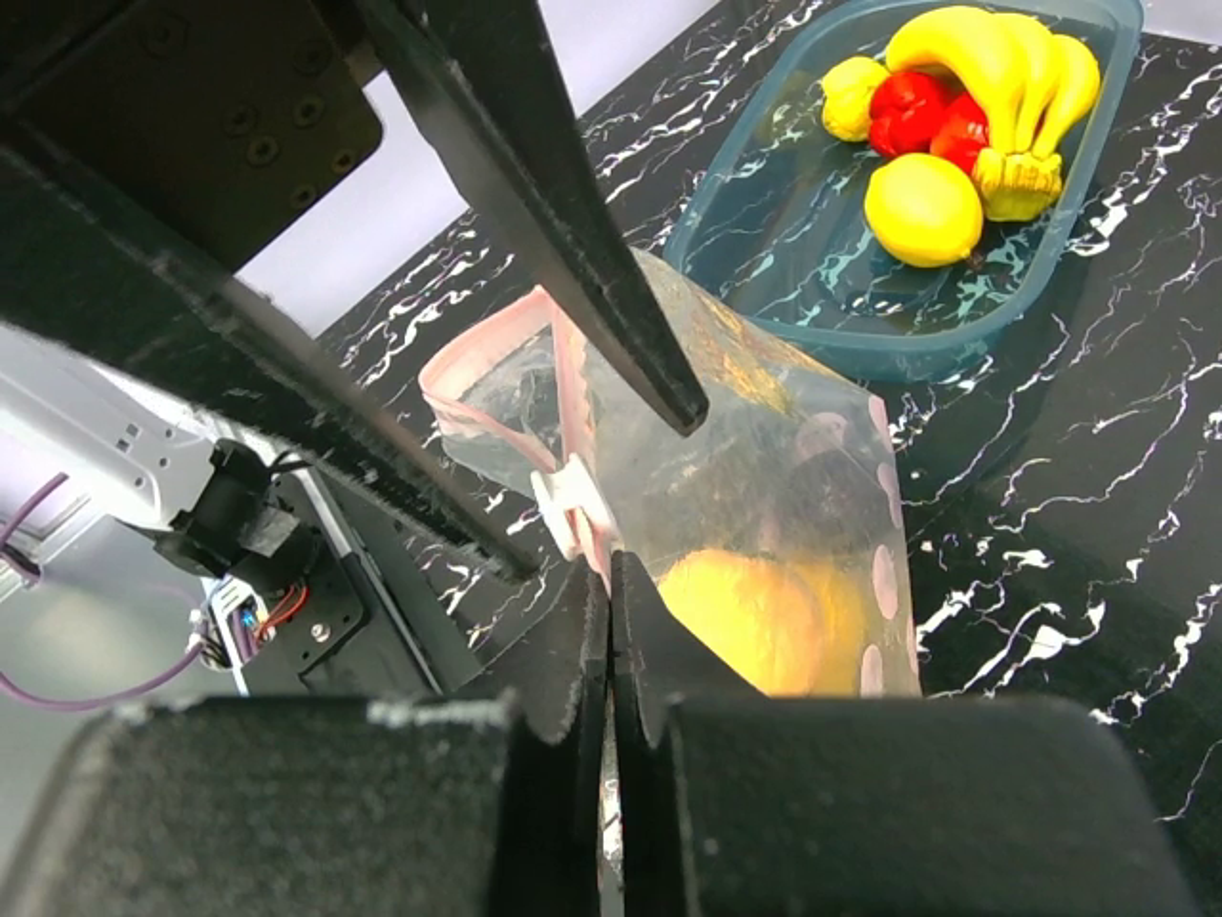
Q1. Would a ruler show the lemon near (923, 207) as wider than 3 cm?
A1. yes

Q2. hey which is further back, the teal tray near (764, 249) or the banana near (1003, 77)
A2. The teal tray is farther.

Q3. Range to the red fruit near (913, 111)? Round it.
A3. The camera is 55 cm from the red fruit near (913, 111).

